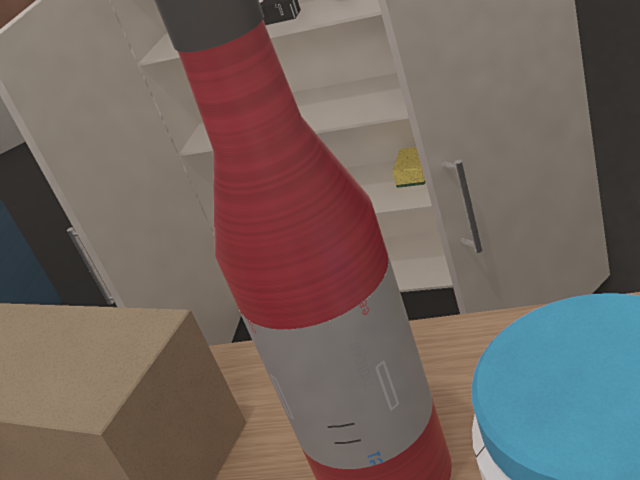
Check whether the distance from the camera to pixel (566, 324) is below 54cm.
A. Yes
B. No

A. Yes

Which is closest to the camera between pixel (240, 410) and pixel (632, 431)?
A. pixel (632, 431)
B. pixel (240, 410)

A. pixel (632, 431)

Which object has the greater depth, pixel (450, 188) or pixel (57, 307)?
A. pixel (57, 307)
B. pixel (450, 188)

B. pixel (450, 188)

farther from camera: pixel (452, 429) or pixel (524, 237)?
A. pixel (524, 237)
B. pixel (452, 429)

A. pixel (524, 237)

So how far is pixel (632, 431) from pixel (450, 188)?
A. 56.1cm
B. 100.4cm

B. 100.4cm

